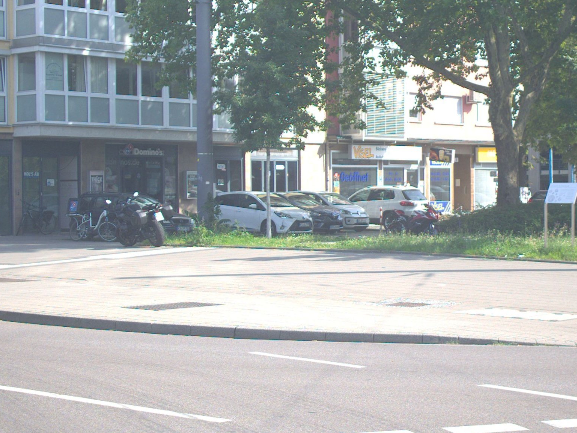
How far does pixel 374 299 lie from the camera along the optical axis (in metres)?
15.0

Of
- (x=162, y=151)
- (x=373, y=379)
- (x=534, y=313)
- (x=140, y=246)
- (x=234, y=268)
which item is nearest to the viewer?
(x=373, y=379)

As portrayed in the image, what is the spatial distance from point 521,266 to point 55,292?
7781 mm

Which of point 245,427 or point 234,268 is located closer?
point 245,427

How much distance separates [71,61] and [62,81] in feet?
2.58

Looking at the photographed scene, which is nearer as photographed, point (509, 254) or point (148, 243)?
point (509, 254)

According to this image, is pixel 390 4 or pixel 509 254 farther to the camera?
pixel 390 4

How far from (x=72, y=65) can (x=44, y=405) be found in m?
34.2

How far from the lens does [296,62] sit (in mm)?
30005

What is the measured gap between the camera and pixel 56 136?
140ft

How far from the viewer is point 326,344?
11.1 metres

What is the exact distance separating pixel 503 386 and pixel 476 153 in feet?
175

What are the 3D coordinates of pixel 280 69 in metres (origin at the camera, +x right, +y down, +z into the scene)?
(-0.20, -3.47, 30.51)

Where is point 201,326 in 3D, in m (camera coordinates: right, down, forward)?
(-0.84, 1.06, 12.51)

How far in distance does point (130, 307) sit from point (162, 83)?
30251mm

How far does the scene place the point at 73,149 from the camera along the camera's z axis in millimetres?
44181

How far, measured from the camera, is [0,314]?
44.8 feet

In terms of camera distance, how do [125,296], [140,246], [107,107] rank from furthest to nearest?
[107,107], [140,246], [125,296]

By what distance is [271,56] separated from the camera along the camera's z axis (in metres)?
29.9

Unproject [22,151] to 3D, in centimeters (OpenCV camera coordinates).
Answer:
(-856, -207, 4152)

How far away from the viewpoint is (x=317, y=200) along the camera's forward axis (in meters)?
41.5

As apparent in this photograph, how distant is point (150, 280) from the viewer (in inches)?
684

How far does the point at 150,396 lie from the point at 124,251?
631 inches
